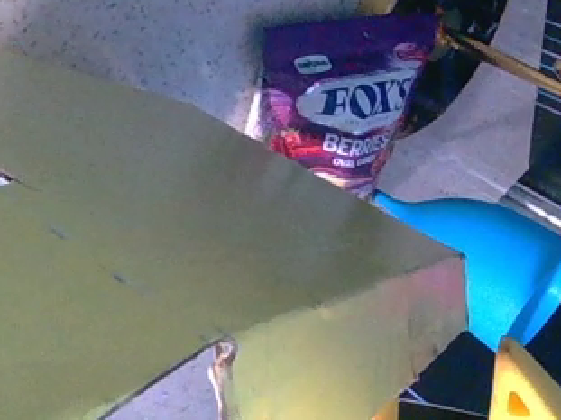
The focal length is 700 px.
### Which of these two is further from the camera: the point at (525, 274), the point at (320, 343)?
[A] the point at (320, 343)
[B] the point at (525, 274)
[B]

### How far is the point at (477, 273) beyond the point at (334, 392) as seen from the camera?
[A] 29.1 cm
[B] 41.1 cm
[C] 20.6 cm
[A]

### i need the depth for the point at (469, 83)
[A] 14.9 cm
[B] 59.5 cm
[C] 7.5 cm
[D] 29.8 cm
[B]

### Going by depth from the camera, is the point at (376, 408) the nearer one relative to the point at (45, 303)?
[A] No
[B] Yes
[A]

